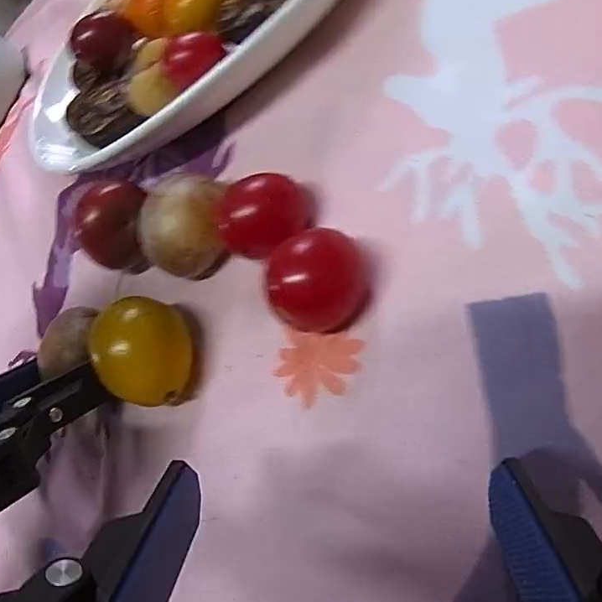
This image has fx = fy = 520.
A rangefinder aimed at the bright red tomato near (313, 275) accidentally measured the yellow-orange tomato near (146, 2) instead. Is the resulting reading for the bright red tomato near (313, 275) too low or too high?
too high
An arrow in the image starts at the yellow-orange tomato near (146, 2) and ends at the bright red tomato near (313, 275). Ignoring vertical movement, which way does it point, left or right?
right
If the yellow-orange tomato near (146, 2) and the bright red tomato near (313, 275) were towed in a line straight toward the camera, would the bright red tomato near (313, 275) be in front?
yes
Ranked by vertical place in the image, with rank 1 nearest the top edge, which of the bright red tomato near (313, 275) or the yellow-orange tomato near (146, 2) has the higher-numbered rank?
the bright red tomato
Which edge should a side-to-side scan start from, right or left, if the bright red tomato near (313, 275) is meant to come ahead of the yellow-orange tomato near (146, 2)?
right
